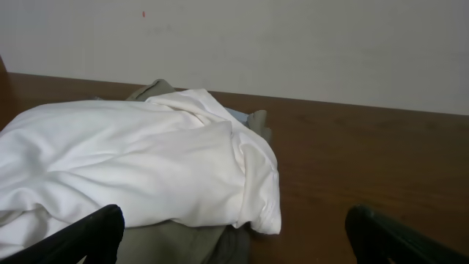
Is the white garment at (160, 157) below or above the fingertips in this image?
above
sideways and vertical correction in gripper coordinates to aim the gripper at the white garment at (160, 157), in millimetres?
left by 68 mm, down by 42 mm
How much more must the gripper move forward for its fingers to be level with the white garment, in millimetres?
111 mm
